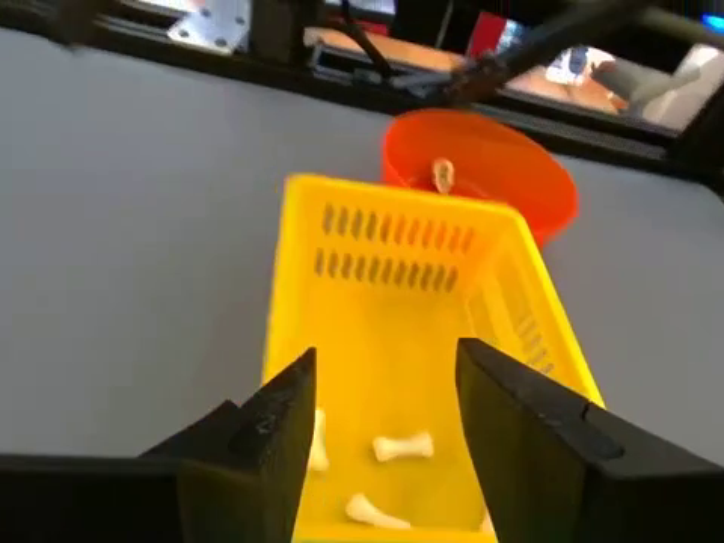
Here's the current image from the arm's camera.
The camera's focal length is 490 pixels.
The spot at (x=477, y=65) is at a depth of 15.3 inches.
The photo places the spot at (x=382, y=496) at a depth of 7.2 inches.
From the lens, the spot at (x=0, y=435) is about 6.5 inches away.
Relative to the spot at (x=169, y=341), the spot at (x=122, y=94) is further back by 5.0 inches.
